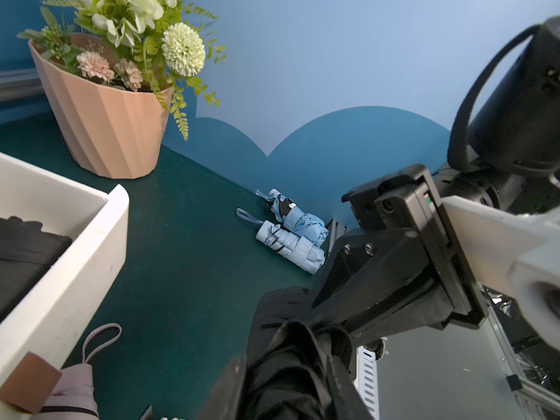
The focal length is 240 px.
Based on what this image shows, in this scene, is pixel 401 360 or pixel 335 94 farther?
pixel 335 94

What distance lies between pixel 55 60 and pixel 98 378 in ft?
1.383

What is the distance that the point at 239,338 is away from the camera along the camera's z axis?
0.358 meters

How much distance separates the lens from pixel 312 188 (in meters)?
0.670

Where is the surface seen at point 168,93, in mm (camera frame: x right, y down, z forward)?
(-186, -180, 408)

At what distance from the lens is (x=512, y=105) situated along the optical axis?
13.5cm

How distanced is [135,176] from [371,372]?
1.860 ft

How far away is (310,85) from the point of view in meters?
0.537

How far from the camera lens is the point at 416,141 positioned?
55.9 cm

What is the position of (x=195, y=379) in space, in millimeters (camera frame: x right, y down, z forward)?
(-113, 211, 304)

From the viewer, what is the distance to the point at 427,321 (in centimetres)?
12.3

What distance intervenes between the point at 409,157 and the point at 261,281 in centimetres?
45.5

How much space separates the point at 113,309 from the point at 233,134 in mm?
443

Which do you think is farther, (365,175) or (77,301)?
(365,175)

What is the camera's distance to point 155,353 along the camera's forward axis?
1.005 ft

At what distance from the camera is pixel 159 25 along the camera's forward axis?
34.9cm
